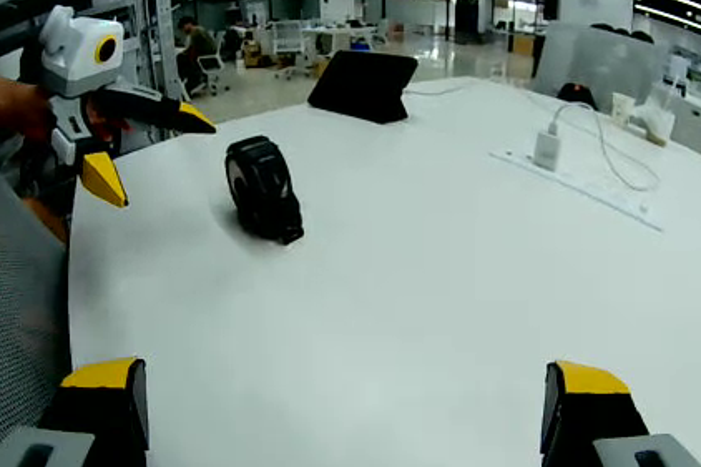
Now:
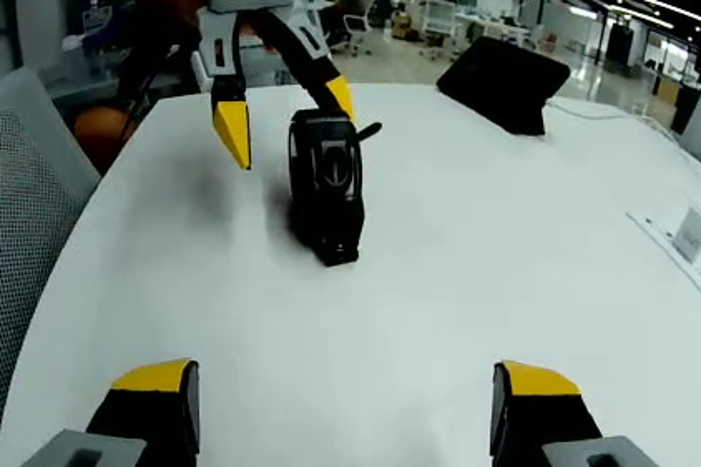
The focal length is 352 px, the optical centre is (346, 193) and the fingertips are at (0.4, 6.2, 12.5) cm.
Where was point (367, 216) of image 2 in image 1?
[297, 209]
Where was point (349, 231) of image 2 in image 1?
[293, 217]
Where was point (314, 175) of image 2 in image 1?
[260, 183]
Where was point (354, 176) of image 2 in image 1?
[286, 177]
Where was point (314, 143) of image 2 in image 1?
[254, 162]
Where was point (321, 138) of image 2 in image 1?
[257, 157]
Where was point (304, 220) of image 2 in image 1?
[259, 219]
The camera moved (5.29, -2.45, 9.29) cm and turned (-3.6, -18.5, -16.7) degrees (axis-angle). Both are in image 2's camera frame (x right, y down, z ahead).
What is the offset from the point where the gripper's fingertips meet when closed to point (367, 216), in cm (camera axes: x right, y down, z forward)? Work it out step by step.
Match in image 1: (297, 209)
Lens distortion: small
Without the rotation = (297, 209) rotated by (3.6, 18.5, 16.7) degrees = (411, 189)
Disparity in x = 411 - 367 = 44 px
Pixels from centre = 411 - 346 = 65 px
Depth = (focal length * move right - pixels from centre * move ahead) / disparity = (352 * 5.29 - 65 * 9.29) / 44 = (1862.08 - 603.85) / 44 = 1258.23 / 44 = 28.6 cm
Right of the camera = (x - centre x) * depth / focal length = (367 - 346) * 28.6 / 352 = 1.7 cm
Down from the camera = (y - centre y) * depth / focal length = (216 - 193) * 28.6 / 352 = 1.9 cm
From the fingertips = (right, down, depth) - fingertips = (1.7, 1.9, 28.6) - (0.4, 6.2, 12.5) = (1.3, -4.3, 16.1) cm
Between the fingers? no
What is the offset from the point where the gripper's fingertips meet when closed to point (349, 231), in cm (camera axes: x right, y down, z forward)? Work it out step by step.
Match in image 1: (293, 217)
Lens distortion: small
Without the rotation = (293, 217) rotated by (3.6, 18.5, 16.7) degrees = (405, 195)
Disparity in x = 405 - 349 = 56 px
Pixels from centre = 405 - 346 = 59 px
Depth = (focal length * move right - pixels from centre * move ahead) / disparity = (352 * 5.29 - 59 * 9.29) / 56 = (1862.08 - 548.11) / 56 = 1313.97 / 56 = 23.5 cm
Right of the camera = (x - centre x) * depth / focal length = (349 - 346) * 23.5 / 352 = 0.2 cm
Down from the camera = (y - centre y) * depth / focal length = (231 - 193) * 23.5 / 352 = 2.5 cm
From the fingertips = (right, down, depth) - fingertips = (0.2, 2.5, 23.5) - (0.4, 6.2, 12.5) = (-0.2, -3.7, 11.0) cm
Between the fingers? no
